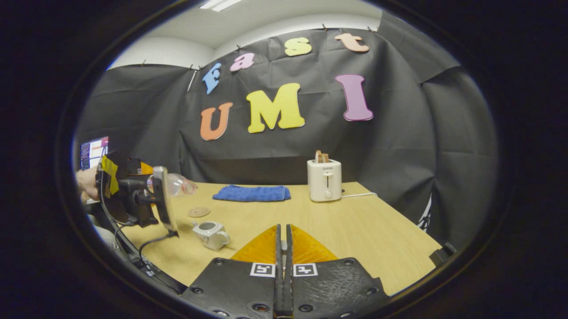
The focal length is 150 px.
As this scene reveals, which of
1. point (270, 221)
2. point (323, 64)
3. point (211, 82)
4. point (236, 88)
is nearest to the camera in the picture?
point (270, 221)

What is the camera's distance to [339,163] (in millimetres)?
503

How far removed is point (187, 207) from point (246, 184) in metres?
0.445

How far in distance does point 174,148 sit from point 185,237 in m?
1.103

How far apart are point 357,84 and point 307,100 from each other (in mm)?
307

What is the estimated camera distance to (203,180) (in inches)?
39.06

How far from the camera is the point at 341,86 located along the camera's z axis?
60.3cm

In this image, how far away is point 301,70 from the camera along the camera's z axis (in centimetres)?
70.8

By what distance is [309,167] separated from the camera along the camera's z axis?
0.575 metres

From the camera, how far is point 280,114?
77.9cm

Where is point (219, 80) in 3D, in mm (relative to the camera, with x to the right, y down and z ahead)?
(-583, -831, 946)

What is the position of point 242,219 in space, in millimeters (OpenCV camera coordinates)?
(-134, 201, 399)

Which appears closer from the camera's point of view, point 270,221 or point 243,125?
point 270,221

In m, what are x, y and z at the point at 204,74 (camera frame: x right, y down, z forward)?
(-0.851, -1.057, 1.015)

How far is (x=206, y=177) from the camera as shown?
0.979 metres

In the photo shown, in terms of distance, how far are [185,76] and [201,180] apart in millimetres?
1339

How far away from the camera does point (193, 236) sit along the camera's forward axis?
0.264m

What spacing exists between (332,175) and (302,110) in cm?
44.9

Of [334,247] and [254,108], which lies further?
[254,108]

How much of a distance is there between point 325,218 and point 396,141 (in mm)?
575

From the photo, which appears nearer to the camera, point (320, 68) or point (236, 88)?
point (320, 68)

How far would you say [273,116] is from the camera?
2.611 feet

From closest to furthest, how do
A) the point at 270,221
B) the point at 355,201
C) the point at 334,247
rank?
the point at 334,247 → the point at 270,221 → the point at 355,201
